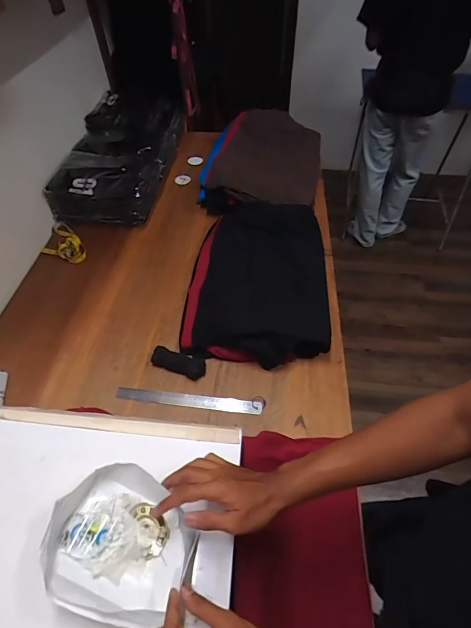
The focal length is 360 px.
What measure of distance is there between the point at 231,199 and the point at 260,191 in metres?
0.163

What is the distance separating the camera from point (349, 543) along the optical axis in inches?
25.86

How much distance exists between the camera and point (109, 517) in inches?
19.64

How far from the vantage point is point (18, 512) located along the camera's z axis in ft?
1.695

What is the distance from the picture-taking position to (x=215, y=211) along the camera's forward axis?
120.9cm

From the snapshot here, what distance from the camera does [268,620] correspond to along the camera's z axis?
1.918 ft

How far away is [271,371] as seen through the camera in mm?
850

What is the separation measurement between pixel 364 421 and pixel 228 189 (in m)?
1.169

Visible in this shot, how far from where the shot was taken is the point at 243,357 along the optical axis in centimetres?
85.9

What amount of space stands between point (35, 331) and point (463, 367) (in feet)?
6.026

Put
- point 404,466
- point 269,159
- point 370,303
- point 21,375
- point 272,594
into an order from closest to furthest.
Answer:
1. point 404,466
2. point 272,594
3. point 21,375
4. point 269,159
5. point 370,303

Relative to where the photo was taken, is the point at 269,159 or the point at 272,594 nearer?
the point at 272,594

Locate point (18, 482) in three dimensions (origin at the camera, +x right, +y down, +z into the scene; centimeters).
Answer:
(-32.5, 25.3, 53.9)

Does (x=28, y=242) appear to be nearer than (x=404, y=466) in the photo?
No

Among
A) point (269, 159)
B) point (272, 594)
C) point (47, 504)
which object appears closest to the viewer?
point (47, 504)

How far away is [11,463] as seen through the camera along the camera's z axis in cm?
55.5

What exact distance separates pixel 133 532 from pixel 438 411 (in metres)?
0.426

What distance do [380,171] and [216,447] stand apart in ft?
6.237

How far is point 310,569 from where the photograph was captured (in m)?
0.637

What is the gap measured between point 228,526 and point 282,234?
0.846 meters

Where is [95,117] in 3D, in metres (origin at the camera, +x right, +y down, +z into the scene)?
(-0.518, -0.731, 1.333)

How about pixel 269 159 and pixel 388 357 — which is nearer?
pixel 269 159

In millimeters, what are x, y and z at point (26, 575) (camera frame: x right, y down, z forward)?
(-273, 342, 470)
